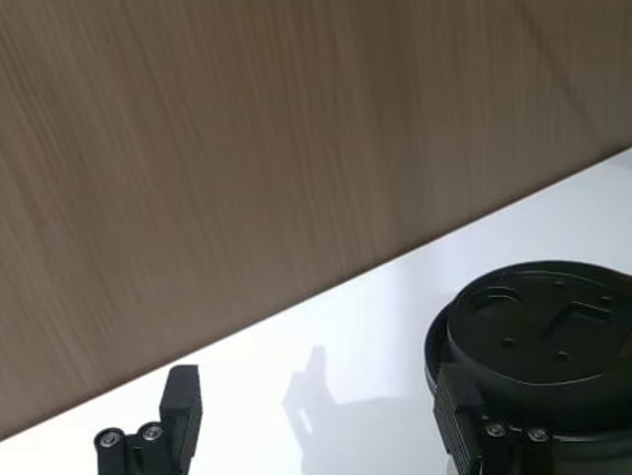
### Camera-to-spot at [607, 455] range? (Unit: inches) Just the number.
6.7

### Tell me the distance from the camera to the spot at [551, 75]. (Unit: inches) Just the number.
17.3

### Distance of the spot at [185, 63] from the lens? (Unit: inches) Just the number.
12.5

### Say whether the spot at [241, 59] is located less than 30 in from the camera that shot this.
yes

